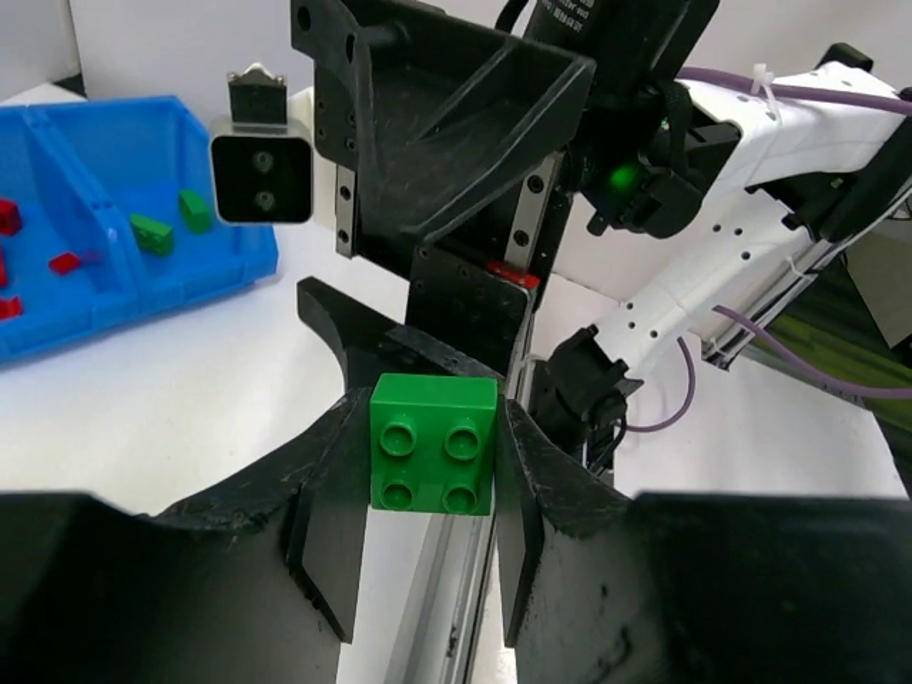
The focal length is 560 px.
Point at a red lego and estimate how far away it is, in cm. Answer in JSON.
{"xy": [10, 221], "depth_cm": 57.7}
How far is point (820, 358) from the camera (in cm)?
265.1
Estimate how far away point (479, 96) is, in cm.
15.0
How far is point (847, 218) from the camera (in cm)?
42.9
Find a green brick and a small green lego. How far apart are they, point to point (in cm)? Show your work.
Green brick: at (432, 421), depth ≈ 13.9 cm
Small green lego: at (194, 210), depth ≈ 65.3 cm
Offset in the image plane ≈ 35.0 cm
Depth offset = 65.3 - 13.9 = 51.4 cm
Straight-line distance = √(offset in the image plane² + depth offset²) = √(35.0² + 51.4²) = 62.2 cm
